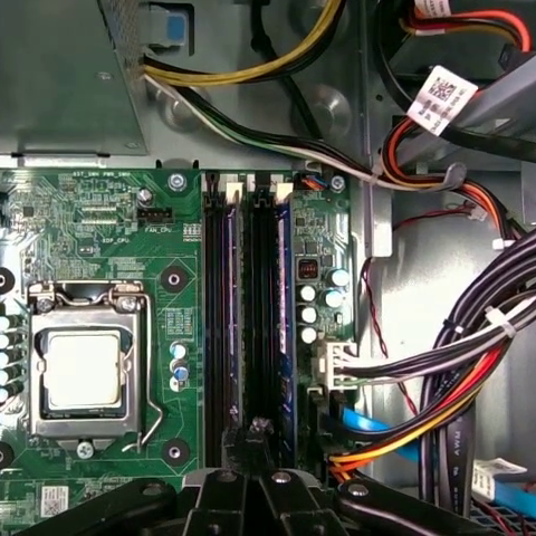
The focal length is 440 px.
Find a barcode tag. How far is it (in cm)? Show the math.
Location: (446, 94)
Opposite edges: (421, 89), (459, 112)
Size in the image = sqrt((459 - 421)**2 + (112 - 89)**2) = 44 px
Physical size ~ 1.3 cm
Distance from the camera = focal length * physical size / size in the image = 440 * 1.3 / 44 = 13.0 cm
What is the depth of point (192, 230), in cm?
19.7
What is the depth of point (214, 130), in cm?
19.3
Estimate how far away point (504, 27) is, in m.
0.134
